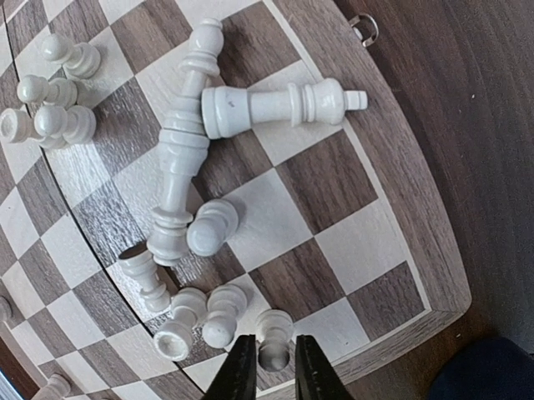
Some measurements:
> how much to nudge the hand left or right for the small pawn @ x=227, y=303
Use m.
0.018 m to the left.
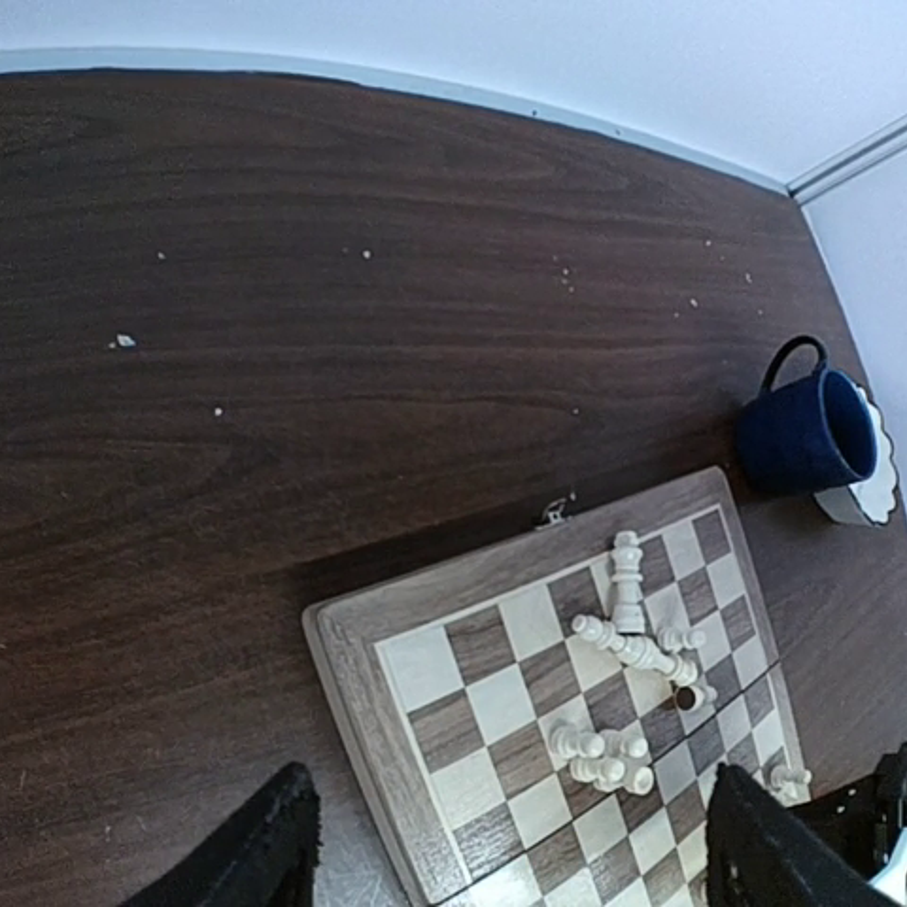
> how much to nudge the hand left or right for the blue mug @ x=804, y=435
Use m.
0.205 m to the right.
